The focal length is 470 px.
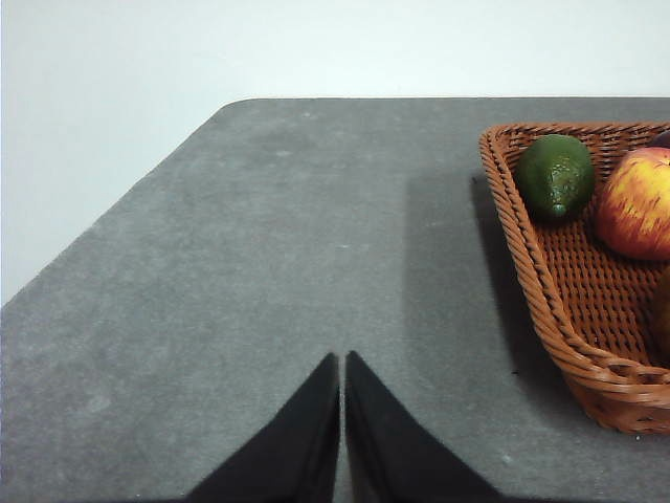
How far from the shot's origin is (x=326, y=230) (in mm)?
397

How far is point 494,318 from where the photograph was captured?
0.301m

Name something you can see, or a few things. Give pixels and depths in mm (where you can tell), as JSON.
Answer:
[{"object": "green avocado", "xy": [555, 175], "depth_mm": 344}, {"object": "golden fruit", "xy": [662, 314]}]

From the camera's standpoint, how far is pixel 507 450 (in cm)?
22.6

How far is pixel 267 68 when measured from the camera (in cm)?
68.9

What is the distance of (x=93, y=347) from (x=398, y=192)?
0.282 metres

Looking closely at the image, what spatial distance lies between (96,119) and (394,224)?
0.601 meters

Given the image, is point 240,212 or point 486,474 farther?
point 240,212

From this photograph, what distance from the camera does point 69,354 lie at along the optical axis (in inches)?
11.30

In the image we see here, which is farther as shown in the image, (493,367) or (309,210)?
(309,210)

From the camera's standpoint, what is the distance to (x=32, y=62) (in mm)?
726

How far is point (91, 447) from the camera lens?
234mm

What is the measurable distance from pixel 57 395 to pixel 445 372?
8.41 inches

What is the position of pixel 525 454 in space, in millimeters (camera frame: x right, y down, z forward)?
(85, 95, 224)

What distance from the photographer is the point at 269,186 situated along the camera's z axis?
0.469 metres

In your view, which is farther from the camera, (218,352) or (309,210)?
(309,210)

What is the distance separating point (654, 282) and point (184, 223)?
1.167 ft

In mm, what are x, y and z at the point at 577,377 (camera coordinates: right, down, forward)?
(96, 51, 196)
